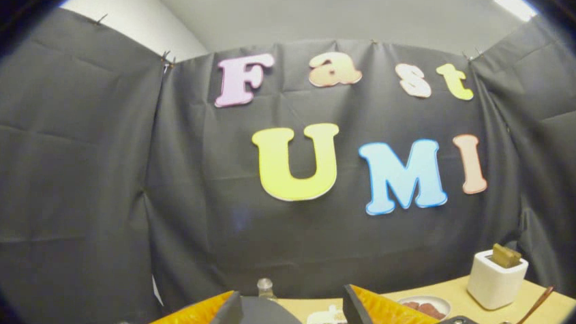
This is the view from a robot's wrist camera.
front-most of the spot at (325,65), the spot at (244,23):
The spot at (325,65).
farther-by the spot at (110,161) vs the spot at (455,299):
25.9 centimeters.
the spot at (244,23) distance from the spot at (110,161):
306.2 centimeters.
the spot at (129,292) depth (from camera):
56.3 centimeters.
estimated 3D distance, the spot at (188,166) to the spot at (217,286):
62.4 centimeters.
